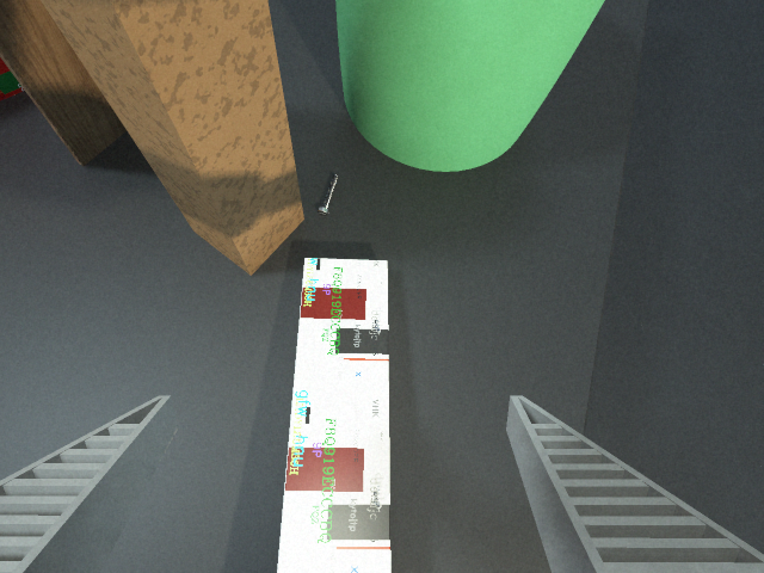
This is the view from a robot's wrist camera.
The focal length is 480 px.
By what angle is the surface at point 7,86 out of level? Approx. 90°
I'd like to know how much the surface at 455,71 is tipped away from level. Approx. 89°
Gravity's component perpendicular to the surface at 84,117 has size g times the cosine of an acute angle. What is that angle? Approx. 72°
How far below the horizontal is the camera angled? Approx. 70°
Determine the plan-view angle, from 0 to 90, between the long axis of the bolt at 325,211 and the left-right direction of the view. Approx. 75°
